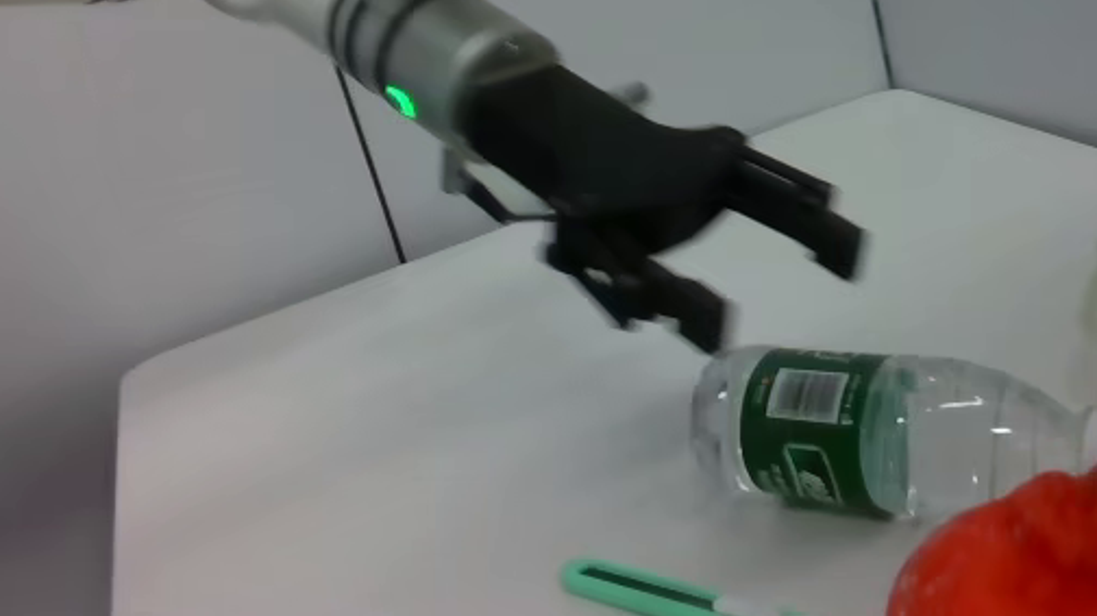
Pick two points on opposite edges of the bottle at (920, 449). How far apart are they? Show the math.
Actual size ~ 5.9 cm
Opposite edges: (916, 515), (926, 358)
Apparent size = sqrt((926 - 916)**2 + (515 - 358)**2) = 157 px
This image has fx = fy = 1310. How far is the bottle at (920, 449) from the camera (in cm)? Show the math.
Depth = focal length * actual size / apparent size = 1310 * 5.9 / 157 = 49.2 cm
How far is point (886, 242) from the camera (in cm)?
77.8
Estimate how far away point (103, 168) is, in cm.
86.1
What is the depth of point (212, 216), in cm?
89.3
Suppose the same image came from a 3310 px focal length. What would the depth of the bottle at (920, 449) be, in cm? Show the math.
Depth = focal length * actual size / apparent size = 3310 * 5.9 / 157 = 124.4 cm
